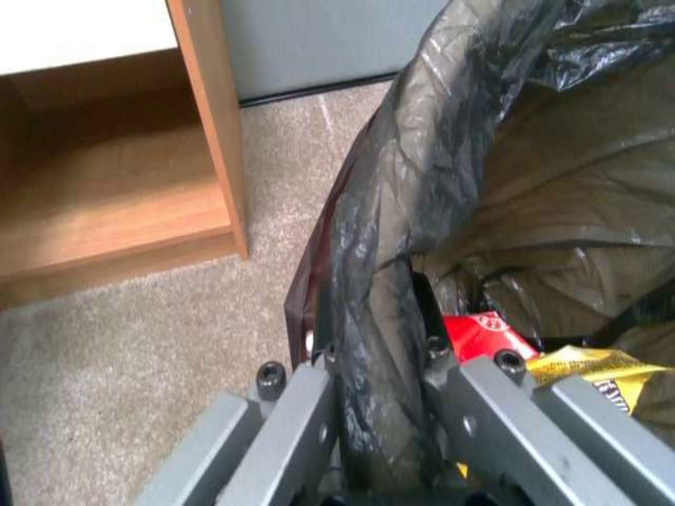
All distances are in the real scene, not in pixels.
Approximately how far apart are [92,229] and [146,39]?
305mm

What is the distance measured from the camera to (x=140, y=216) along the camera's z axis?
0.523 m

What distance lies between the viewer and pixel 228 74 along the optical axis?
605 millimetres

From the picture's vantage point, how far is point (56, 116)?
63.9cm

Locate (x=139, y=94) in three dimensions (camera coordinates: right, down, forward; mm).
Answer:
(-383, -236, 665)

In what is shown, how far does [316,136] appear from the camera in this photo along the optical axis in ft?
2.329

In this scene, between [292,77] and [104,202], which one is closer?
[104,202]

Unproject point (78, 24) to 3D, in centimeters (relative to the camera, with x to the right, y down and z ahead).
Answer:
(-21.7, -14.6, 28.7)

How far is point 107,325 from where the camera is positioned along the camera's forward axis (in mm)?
521

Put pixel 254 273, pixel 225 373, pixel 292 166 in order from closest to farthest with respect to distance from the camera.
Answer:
pixel 225 373, pixel 254 273, pixel 292 166

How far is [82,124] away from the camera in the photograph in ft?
2.056

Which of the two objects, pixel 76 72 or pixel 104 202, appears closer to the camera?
pixel 104 202

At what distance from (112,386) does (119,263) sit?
0.140 meters

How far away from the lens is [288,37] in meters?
0.684

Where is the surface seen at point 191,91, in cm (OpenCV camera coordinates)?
(-28.2, -24.0, 66.7)

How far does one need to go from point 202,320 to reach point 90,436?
0.570ft

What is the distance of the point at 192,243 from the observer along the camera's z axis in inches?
21.22

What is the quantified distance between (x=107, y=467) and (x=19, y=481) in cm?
10.3

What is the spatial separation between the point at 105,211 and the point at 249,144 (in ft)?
0.906

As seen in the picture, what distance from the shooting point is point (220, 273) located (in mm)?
559

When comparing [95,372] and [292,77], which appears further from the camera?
[292,77]

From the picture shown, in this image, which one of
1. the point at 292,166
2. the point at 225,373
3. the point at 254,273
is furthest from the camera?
the point at 292,166

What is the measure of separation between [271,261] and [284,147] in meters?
0.214
